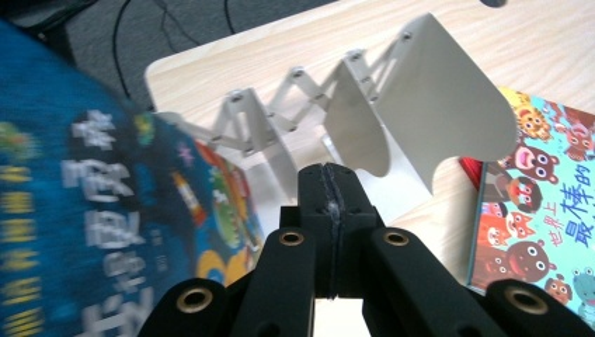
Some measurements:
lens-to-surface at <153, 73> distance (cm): 42
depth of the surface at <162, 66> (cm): 42
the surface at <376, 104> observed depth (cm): 39
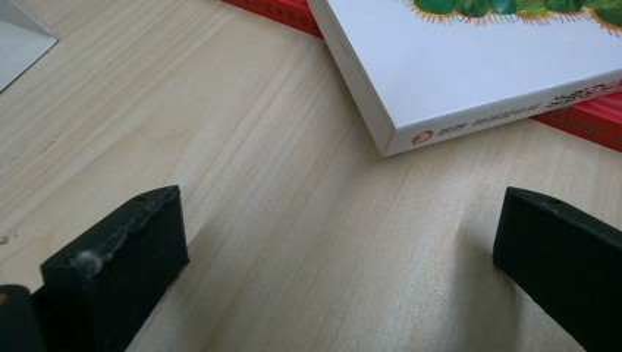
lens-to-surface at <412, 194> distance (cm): 11
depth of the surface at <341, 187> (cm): 11
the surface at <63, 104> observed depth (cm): 12
